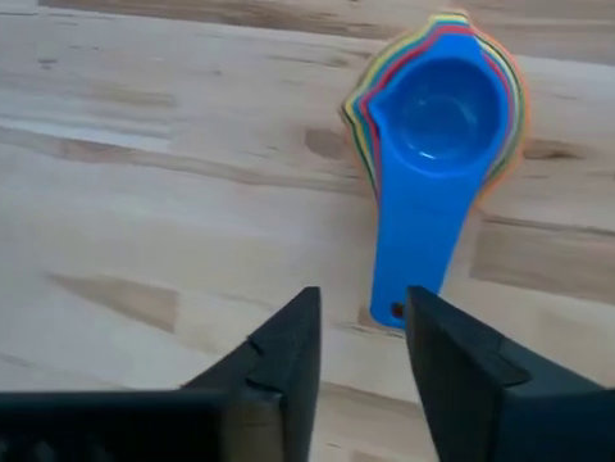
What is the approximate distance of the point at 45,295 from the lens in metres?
0.33

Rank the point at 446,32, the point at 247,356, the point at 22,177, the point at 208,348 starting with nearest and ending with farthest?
the point at 247,356 → the point at 446,32 → the point at 208,348 → the point at 22,177

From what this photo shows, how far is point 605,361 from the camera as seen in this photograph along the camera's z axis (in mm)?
236

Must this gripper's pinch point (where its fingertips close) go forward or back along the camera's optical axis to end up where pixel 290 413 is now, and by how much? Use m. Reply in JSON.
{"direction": "back", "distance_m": 0.047}

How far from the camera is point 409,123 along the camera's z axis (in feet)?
0.60

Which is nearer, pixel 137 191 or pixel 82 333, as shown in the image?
pixel 137 191

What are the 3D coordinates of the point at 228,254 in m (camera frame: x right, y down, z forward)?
(-0.053, 0.016, 0.286)

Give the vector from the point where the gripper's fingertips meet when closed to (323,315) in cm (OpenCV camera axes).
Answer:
(-0.5, 3.7, 16.6)

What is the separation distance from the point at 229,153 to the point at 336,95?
0.08 metres

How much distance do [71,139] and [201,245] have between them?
0.12 metres

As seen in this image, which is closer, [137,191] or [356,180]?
[356,180]

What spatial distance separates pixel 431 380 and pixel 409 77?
134 millimetres

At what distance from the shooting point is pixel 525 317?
0.802 feet

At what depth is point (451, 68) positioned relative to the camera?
174 millimetres

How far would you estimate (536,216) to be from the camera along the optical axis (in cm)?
23.8

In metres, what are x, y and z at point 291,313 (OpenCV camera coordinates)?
(-0.003, 0.017, 0.087)

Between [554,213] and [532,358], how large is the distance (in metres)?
0.20

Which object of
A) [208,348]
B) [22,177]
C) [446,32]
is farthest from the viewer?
[22,177]

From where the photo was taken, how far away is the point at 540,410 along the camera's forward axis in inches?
1.92

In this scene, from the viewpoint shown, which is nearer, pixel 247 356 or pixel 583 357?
pixel 247 356

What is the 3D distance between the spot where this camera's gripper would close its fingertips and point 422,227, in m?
0.09

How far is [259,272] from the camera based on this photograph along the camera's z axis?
28.2 cm

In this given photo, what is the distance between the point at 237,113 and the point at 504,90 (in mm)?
166

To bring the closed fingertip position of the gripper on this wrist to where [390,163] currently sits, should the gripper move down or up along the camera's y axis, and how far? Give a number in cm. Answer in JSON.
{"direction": "up", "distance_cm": 4.9}

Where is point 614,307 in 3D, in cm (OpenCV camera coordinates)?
(18.0, 4.5, 23.2)

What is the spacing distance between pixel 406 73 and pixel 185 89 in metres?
0.16

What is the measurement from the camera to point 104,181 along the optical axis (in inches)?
11.92
